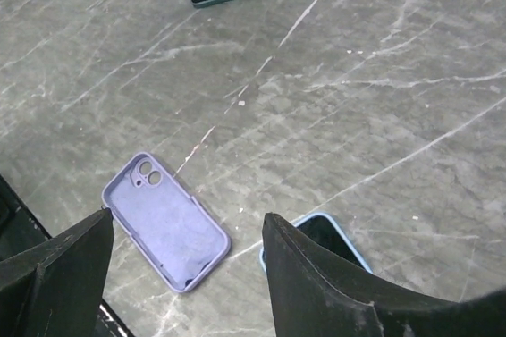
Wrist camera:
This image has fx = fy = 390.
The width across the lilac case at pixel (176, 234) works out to 8 cm.
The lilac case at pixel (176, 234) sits 40 cm from the camera.
